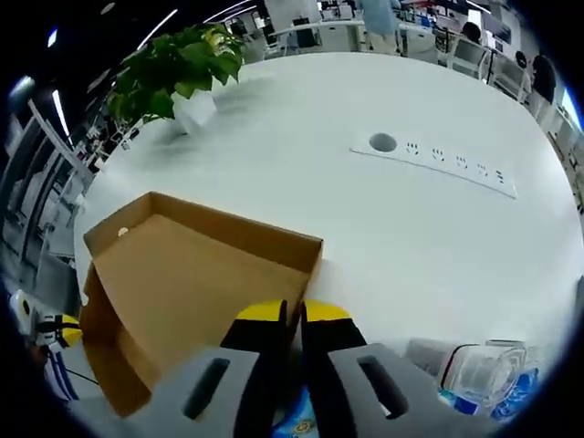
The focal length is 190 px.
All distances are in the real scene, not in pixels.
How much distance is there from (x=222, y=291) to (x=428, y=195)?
0.244m

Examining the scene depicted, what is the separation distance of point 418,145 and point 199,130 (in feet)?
1.575

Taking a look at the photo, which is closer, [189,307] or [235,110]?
[189,307]

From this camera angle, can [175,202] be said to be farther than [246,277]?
Yes

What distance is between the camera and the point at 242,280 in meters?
0.166

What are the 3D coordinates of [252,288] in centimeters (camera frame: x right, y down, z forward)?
(-3.6, 6.4, 15.8)

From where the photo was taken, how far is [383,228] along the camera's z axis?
184 mm

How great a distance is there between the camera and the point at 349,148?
0.824 feet

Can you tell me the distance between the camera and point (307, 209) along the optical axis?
21.9cm

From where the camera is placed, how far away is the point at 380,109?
283mm

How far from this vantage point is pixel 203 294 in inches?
6.08

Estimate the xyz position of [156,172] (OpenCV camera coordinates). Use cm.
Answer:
(-33.7, -10.6, 38.1)

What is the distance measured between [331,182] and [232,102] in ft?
1.360

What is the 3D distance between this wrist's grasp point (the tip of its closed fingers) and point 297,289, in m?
0.029

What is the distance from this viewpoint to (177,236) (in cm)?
21.7

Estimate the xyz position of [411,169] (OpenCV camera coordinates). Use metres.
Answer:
(0.153, -0.060, 0.209)

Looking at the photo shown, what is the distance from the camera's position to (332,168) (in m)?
0.240

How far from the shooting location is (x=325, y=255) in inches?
7.38

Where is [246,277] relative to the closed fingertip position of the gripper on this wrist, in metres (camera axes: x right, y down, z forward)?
(-0.054, 0.002, 0.040)

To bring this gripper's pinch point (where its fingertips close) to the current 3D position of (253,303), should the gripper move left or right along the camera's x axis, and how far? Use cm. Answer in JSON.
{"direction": "left", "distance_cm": 4.4}

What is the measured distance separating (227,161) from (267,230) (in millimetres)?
199

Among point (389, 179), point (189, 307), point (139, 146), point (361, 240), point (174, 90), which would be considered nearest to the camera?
point (189, 307)

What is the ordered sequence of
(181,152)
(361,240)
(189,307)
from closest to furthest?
1. (189,307)
2. (361,240)
3. (181,152)

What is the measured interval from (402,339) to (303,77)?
58.7 centimetres

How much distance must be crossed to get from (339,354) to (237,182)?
25.8 centimetres

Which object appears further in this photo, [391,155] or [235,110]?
[235,110]

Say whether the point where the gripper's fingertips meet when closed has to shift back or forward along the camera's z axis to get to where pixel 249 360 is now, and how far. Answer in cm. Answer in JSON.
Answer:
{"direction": "back", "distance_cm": 7.4}
